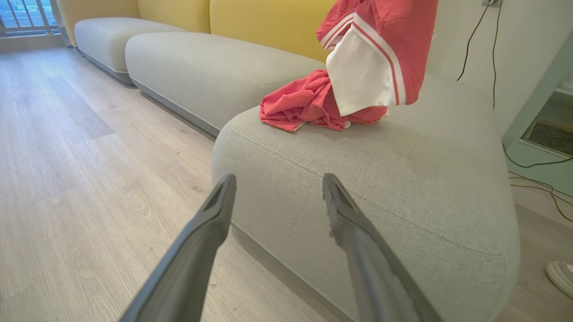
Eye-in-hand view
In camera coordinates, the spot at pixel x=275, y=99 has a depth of 42.3 centimeters.
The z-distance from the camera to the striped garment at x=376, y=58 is 30.5 centimeters.
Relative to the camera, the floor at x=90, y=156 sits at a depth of 84.1 centimeters.
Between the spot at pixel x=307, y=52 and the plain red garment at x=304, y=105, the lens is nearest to the plain red garment at x=304, y=105.
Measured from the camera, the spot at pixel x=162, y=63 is 102.8 centimeters away.
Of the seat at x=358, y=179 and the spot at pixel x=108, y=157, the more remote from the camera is the spot at pixel x=108, y=157.
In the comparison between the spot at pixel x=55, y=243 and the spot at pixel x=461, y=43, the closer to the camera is the spot at pixel x=55, y=243.
